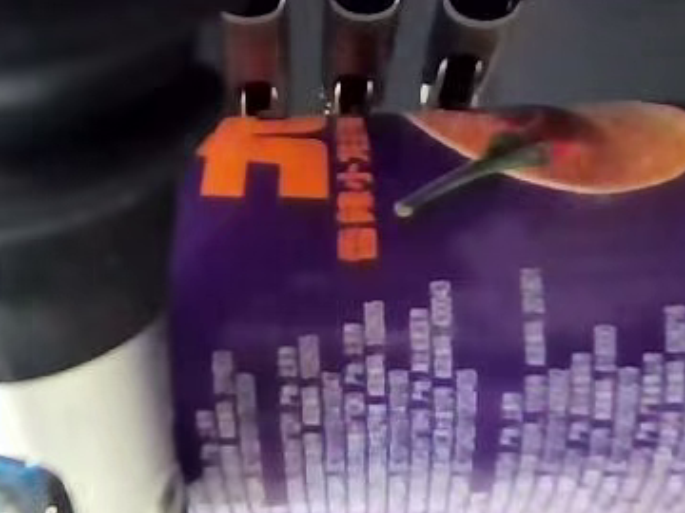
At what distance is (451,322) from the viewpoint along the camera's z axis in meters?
0.090

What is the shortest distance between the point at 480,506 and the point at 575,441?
1.9 cm

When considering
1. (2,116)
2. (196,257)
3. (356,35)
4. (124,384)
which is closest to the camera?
(2,116)

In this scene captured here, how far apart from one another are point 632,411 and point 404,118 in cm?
5.9

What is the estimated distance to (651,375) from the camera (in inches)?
3.68

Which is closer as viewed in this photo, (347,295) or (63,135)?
(63,135)

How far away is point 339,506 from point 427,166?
5.8 cm

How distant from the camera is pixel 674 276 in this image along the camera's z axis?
0.307 feet

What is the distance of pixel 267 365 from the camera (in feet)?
0.286

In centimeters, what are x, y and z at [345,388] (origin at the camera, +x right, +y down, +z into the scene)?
(0.0, 2.0, 8.9)

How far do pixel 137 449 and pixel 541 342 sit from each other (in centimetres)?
6.0

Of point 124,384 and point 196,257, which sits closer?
point 124,384

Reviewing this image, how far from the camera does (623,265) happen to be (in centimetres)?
9.3

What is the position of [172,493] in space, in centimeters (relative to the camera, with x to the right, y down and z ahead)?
(-2.4, 3.3, 7.9)

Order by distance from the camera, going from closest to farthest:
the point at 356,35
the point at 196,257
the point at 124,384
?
the point at 124,384
the point at 196,257
the point at 356,35

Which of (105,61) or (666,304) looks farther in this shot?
(666,304)

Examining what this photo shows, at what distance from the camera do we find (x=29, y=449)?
0.210ft

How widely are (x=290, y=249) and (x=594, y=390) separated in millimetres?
50

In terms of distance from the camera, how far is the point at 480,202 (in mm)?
95

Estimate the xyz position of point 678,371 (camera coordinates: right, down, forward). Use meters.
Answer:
(0.049, 0.017, 0.094)

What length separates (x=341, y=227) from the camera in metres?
0.091

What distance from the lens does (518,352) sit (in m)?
0.091
